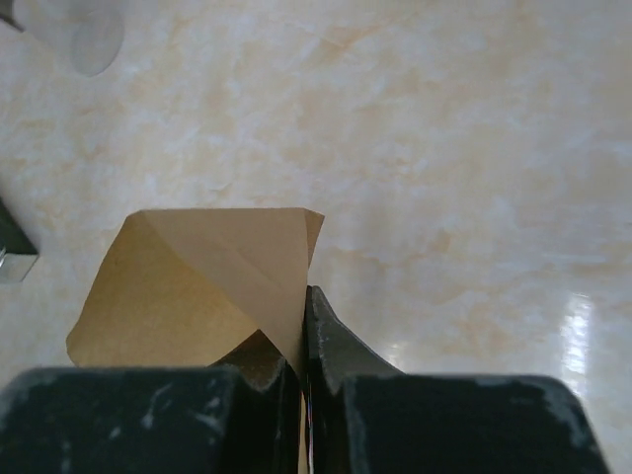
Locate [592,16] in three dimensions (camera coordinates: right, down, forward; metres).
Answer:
(0.207, -0.167, 0.286)

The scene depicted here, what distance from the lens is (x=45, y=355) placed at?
452 mm

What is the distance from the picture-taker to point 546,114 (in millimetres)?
291

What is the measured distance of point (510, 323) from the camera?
286 millimetres

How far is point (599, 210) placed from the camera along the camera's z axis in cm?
27.3

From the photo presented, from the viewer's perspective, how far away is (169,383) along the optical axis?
33 mm

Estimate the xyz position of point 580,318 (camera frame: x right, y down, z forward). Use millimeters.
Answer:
(187, 55, 271)

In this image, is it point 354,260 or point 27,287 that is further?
point 27,287

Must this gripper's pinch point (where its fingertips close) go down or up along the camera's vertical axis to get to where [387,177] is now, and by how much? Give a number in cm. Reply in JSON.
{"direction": "up", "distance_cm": 7.4}

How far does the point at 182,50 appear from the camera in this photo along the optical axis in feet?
1.392

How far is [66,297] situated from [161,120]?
0.234m

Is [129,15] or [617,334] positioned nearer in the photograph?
[617,334]

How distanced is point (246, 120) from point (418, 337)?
259mm

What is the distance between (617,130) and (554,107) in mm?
45

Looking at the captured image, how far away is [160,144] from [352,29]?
0.762 feet

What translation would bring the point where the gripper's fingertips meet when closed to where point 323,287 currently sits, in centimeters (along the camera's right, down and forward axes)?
(1.0, 2.1, 19.1)

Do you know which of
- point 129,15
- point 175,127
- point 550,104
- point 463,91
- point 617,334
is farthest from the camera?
point 129,15

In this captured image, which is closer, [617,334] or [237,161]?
[617,334]

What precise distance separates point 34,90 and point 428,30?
19.81 inches

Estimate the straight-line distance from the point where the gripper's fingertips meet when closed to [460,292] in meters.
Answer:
0.192

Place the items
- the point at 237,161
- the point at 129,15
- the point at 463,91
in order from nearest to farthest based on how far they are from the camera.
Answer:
the point at 463,91 → the point at 237,161 → the point at 129,15

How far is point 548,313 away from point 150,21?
50.4 cm

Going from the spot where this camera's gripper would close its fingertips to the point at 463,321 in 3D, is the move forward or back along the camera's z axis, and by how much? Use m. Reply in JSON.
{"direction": "forward", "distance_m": 0.148}

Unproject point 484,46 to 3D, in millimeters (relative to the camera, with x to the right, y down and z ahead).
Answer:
(137, -157, 312)

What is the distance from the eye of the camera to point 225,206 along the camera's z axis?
384 millimetres

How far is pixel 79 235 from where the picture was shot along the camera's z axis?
0.452 m

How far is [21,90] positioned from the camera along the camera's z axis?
0.517 m
